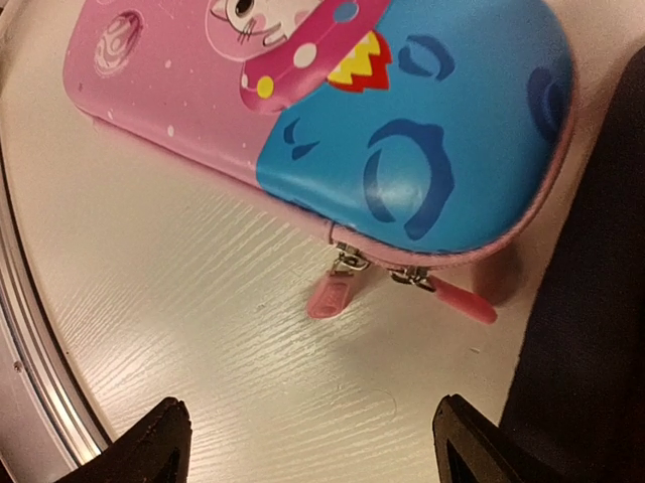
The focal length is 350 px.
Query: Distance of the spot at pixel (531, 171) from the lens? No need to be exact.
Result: 66 millimeters.
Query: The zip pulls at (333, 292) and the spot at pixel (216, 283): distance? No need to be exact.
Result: 55 millimeters.
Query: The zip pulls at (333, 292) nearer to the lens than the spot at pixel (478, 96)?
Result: No.
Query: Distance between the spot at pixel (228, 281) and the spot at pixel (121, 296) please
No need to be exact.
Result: 79 millimeters.
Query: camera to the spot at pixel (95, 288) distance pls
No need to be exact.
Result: 187 millimeters.
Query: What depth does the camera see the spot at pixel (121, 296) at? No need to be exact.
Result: 178 millimeters.
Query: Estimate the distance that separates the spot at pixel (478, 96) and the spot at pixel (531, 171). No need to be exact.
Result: 21 millimeters.
